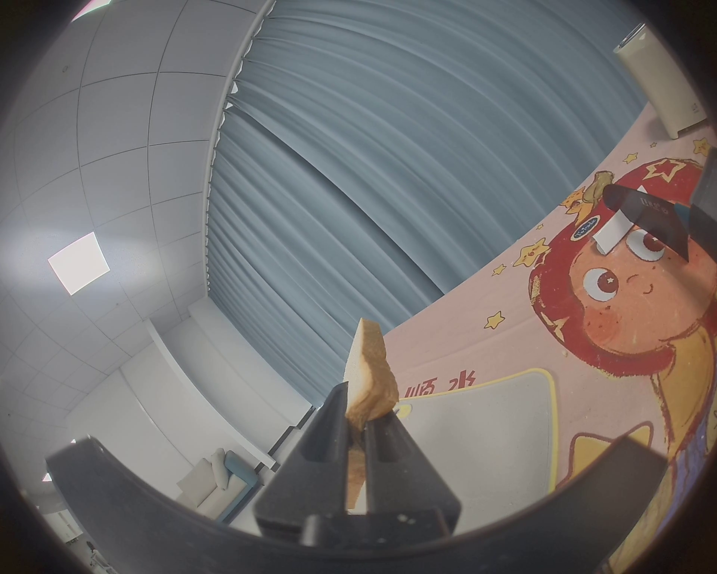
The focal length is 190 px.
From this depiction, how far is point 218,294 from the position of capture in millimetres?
2786

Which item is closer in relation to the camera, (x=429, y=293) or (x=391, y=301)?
(x=429, y=293)

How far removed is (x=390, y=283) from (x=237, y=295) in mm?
2163

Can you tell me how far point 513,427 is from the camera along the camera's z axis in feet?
0.394

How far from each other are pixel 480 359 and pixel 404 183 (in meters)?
0.892

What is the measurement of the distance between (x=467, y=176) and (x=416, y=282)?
23.30 inches

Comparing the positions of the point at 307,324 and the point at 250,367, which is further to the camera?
the point at 250,367

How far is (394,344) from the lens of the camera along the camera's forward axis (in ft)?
1.796

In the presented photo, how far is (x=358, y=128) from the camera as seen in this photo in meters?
0.850

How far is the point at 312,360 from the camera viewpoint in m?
2.132

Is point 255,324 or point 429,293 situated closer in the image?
point 429,293

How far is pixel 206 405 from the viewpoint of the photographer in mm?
1989

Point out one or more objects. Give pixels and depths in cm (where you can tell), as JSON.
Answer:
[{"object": "bread", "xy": [369, 374], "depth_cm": 7.0}, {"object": "white label", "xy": [614, 233]}]

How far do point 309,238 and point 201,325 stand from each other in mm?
3010

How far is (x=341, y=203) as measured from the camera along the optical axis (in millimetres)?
1058

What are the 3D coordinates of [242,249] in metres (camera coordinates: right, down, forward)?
(-1.187, -0.386, 1.793)

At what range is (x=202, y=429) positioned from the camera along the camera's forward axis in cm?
207.4

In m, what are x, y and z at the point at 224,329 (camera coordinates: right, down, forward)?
(-2.351, 0.745, 2.962)
